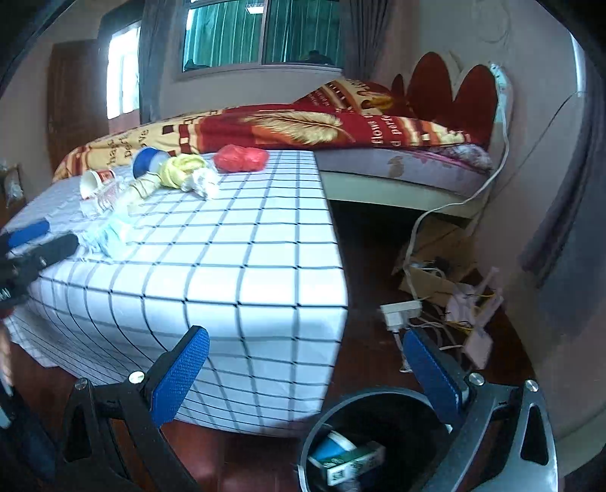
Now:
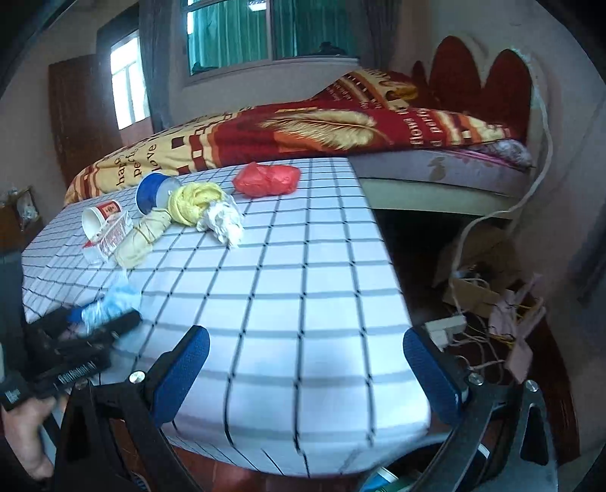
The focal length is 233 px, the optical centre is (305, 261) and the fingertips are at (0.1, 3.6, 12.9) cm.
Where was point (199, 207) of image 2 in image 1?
[185, 173]
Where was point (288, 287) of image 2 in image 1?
[240, 237]
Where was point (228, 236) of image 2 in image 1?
[206, 191]
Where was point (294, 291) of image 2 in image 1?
[244, 240]
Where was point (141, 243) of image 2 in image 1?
[135, 197]
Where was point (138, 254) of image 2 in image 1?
[131, 205]
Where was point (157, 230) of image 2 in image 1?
[149, 188]
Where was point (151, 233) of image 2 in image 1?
[144, 190]
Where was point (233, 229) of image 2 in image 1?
[210, 187]
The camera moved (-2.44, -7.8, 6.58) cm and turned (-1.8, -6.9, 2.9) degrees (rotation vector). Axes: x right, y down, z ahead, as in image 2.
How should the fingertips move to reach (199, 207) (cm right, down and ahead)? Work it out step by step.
Match in image 1: (185, 173)
Lens distortion: too large to triangulate
Depth ≈ 29.4 cm
Right of the camera ≈ -14.7 cm
Down from the camera ≈ -7.5 cm
Offset = (right, down, depth) - fingertips = (-14.7, -7.5, 29.4) - (0.1, 3.6, 12.9) = (-14.8, -11.1, 16.5) cm
Between the fingers? no
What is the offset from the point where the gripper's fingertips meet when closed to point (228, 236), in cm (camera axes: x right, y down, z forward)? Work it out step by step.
Match in image 1: (206, 191)
Lens distortion: too large to triangulate
Depth ≈ 25.7 cm
Right of the camera ≈ -8.9 cm
Down from the camera ≈ -2.9 cm
Offset = (right, down, depth) - fingertips = (-8.9, -2.9, 25.7) - (0.1, 3.6, 12.9) = (-9.0, -6.5, 12.8) cm
Between the fingers? no
